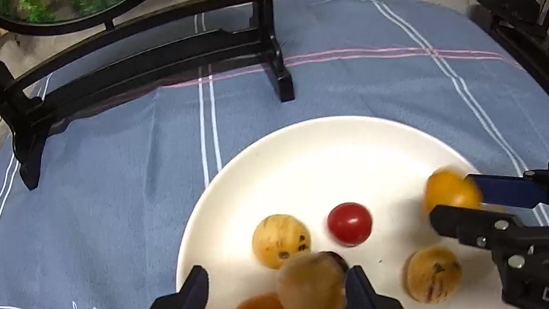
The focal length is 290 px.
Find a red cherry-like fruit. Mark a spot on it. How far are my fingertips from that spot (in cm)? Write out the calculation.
Where the fingertips would meet: at (274, 271), depth ≈ 13.1 cm
Red cherry-like fruit: at (350, 221), depth ≈ 19.0 cm
Ahead = object depth − fingertip depth = 19.0 − 13.1 = 5.9 cm
Right of the fingertips ≈ 5.1 cm
Down from the fingertips ≈ -1.7 cm
Total distance = √(ahead² + right² + down²) = √(5.9² + 5.1² + (-1.7)²) = 8.0 cm
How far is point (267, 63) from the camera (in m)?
0.311
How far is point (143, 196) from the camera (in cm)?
24.3
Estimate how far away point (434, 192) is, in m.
0.146
